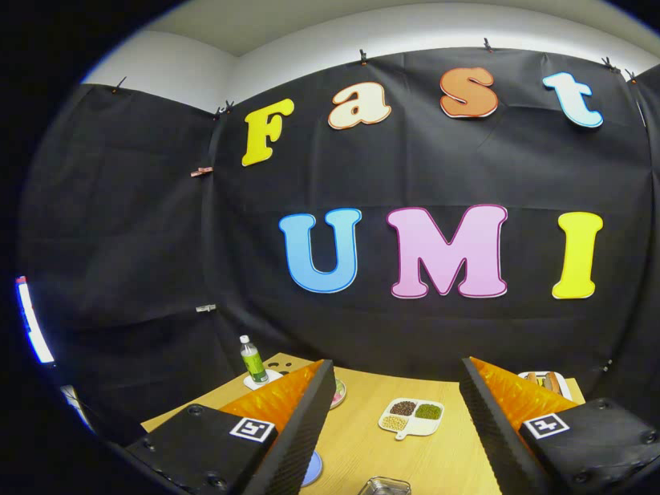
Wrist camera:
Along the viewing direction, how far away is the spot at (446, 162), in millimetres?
695 millimetres
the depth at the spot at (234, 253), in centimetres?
116.6 centimetres
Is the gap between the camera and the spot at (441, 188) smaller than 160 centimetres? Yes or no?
Yes
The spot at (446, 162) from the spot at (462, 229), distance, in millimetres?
239 millimetres
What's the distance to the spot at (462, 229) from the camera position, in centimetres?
69.0 centimetres
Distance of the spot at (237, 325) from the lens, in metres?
1.212 metres
